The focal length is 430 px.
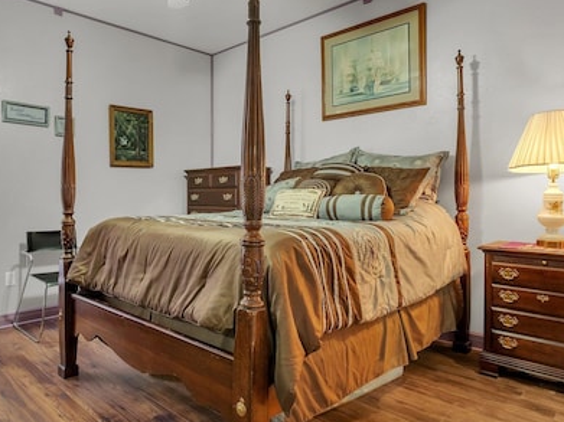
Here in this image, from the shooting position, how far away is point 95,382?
2.26 metres

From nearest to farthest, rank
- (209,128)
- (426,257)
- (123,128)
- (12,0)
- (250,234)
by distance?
(250,234) < (426,257) < (12,0) < (123,128) < (209,128)

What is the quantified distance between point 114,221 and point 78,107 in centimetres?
176

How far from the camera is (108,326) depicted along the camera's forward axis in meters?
2.07

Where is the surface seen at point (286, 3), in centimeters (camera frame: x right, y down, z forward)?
(3, -169, 342)

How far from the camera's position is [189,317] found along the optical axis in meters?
1.67

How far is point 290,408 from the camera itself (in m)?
1.51

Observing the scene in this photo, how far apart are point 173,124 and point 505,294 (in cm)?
318

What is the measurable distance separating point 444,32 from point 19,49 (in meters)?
3.15

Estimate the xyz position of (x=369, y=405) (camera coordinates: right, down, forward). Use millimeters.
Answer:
(398, 906, 2183)

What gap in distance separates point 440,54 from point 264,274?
2.35m

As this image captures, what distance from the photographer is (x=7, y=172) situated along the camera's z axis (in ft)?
10.1

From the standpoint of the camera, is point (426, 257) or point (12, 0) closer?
point (426, 257)

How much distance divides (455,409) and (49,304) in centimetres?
296

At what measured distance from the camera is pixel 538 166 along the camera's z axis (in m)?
2.38

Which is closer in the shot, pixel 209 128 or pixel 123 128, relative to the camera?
pixel 123 128

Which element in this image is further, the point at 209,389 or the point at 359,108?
the point at 359,108

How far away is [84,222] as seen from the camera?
11.7 feet

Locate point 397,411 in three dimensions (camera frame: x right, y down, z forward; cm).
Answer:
(51, 91, 214)

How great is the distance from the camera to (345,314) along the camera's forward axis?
5.82 feet

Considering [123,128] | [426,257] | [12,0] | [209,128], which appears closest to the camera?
[426,257]

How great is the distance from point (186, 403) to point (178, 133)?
9.49ft

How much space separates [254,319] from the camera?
1.44 m
